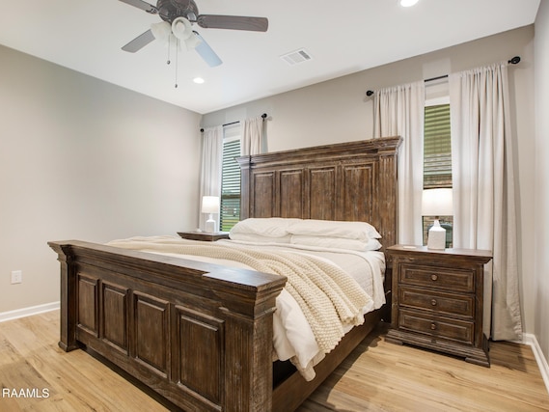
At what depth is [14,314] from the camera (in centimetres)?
314

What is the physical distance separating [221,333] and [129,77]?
3.62 m

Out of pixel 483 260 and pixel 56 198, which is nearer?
pixel 483 260

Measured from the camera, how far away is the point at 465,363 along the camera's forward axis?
223cm

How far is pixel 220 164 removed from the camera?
4805 mm

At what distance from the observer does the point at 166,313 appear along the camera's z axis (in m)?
1.61

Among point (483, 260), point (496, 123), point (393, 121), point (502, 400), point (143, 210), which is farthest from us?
point (143, 210)

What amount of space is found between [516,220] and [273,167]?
8.50ft

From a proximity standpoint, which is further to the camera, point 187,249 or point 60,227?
point 60,227

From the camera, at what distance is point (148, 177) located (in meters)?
4.39

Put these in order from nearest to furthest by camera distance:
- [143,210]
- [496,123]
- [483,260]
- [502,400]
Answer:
[502,400] → [483,260] → [496,123] → [143,210]

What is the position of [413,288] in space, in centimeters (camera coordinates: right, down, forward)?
(116, 69, 252)

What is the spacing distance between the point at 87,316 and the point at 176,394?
3.61ft

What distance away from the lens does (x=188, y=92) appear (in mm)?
4193

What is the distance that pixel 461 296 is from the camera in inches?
91.3

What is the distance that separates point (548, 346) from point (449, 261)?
781 millimetres

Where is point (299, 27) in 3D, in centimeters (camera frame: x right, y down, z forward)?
(22, -160, 270)

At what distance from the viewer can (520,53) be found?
2677 millimetres

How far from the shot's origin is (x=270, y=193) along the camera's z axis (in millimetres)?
3990

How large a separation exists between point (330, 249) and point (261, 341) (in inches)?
66.9

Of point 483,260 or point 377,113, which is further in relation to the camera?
point 377,113

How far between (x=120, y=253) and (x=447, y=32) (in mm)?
3258

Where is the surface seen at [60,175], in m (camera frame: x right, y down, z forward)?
(-2.50, -0.36, 3.49)
